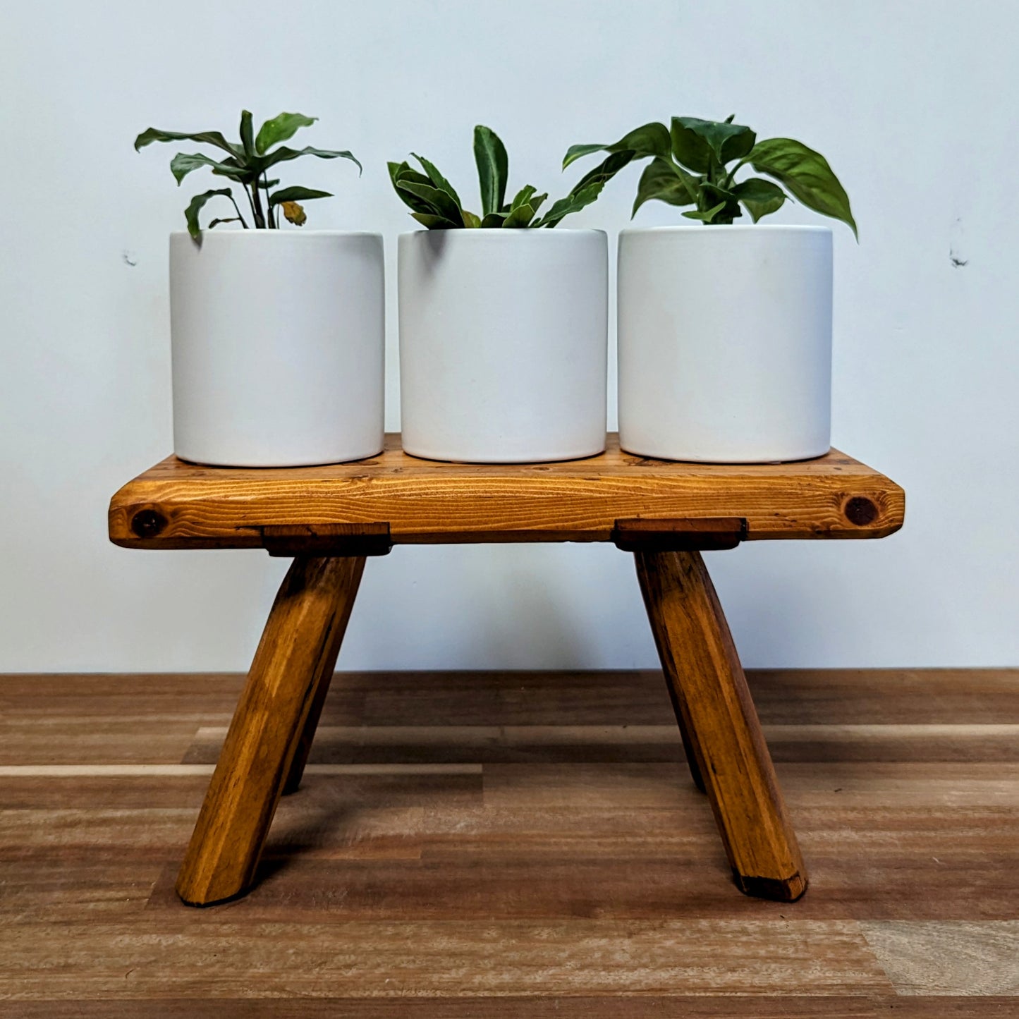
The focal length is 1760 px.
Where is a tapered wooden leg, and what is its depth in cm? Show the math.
Position in the image: (721, 725)
Edges: (663, 554), (780, 900)
Size in the image = sqrt((780 - 663)^2 + (900 - 554)^2) = 365 px
Physical size ≈ 19.2 cm
Depth = focal length * physical size / size in the image = 1760 * 19.2 / 365 = 92.6 cm
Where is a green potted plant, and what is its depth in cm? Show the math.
Position in the image: (269, 312)
Edges: (242, 113), (297, 465)
Size in the image = sqrt((297 - 242)^2 + (465 - 113)^2) = 356 px
Physical size ≈ 18.6 cm
Depth = focal length * physical size / size in the image = 1760 * 18.6 / 356 = 92.0 cm
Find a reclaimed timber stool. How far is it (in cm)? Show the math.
Position in the image: (494, 515)
Edges: (116, 539), (898, 527)
Size in the image = sqrt((898 - 116)^2 + (539 - 527)^2) = 782 px
Physical size ≈ 40.0 cm
Depth = focal length * physical size / size in the image = 1760 * 40.0 / 782 = 90.0 cm
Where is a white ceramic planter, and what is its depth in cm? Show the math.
Position in the image: (725, 343)
Edges: (725, 227), (727, 462)
Size in the image = sqrt((727 - 725)^2 + (462 - 227)^2) = 235 px
Physical size ≈ 12.2 cm
Depth = focal length * physical size / size in the image = 1760 * 12.2 / 235 = 91.4 cm
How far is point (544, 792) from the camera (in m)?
1.065
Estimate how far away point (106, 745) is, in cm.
115.0
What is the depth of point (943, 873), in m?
0.955
